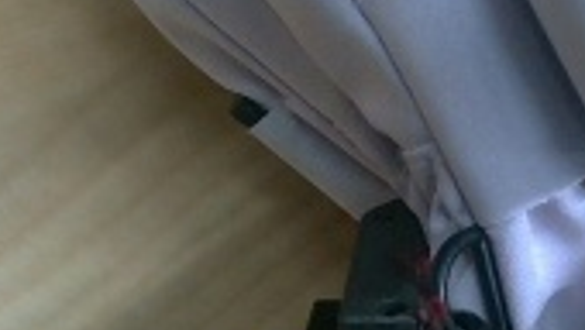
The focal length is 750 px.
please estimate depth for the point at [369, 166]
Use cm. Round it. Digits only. 10
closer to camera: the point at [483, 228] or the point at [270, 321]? point at [483, 228]
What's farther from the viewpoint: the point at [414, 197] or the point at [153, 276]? point at [153, 276]
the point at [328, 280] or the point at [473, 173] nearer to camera point at [473, 173]
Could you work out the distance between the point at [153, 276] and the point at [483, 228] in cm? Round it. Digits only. 7
